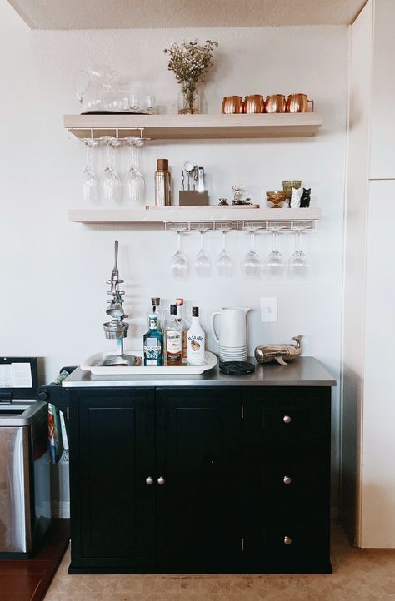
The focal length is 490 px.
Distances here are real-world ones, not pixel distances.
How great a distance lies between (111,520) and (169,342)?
84cm

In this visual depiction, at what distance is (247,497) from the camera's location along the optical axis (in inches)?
85.0

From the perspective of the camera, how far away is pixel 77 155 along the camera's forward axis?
254 centimetres

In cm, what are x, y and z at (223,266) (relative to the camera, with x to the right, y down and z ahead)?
(14, -18, 256)

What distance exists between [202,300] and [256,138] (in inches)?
34.9

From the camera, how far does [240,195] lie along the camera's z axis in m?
2.40

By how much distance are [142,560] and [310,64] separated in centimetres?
254

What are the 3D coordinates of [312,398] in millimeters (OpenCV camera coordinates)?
(502, 429, 2127)

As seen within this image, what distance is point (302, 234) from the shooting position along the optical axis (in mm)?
2541

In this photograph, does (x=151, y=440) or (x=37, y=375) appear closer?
(x=151, y=440)

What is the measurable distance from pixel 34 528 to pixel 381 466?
169 cm

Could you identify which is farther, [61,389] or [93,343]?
[93,343]

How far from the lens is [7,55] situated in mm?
2494

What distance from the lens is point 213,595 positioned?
2062 millimetres

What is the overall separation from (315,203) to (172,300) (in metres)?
0.91

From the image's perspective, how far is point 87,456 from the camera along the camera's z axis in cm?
217

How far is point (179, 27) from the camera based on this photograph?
247 cm

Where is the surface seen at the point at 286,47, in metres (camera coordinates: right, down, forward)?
(0.45, -1.30, 2.48)

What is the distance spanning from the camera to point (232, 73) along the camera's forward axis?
249 centimetres

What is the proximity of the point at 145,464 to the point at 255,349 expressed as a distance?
0.78 metres
